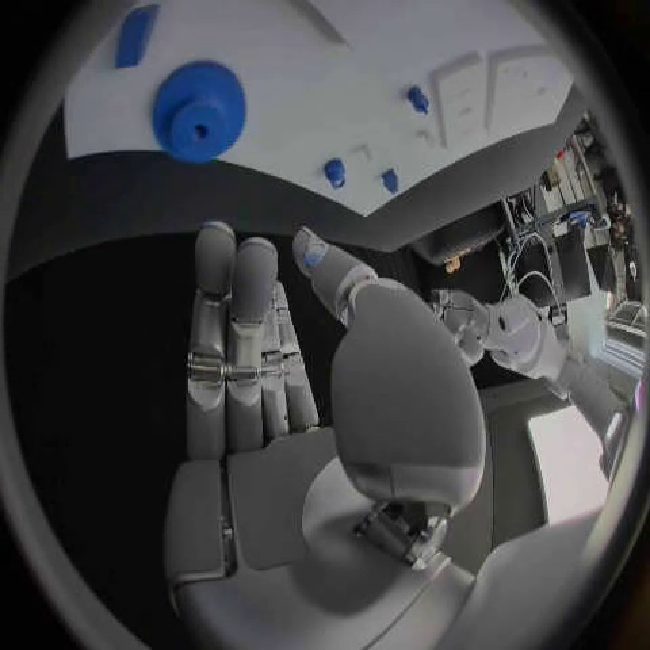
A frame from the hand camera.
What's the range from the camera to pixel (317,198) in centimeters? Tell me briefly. It's roughly 22.8 centimetres from the lens.
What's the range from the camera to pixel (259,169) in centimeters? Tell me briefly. It's roughly 14.3 centimetres from the lens.
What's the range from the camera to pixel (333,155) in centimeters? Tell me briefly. It's roughly 15.5 centimetres from the lens.
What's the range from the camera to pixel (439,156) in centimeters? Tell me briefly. It's roughly 17.8 centimetres from the lens.
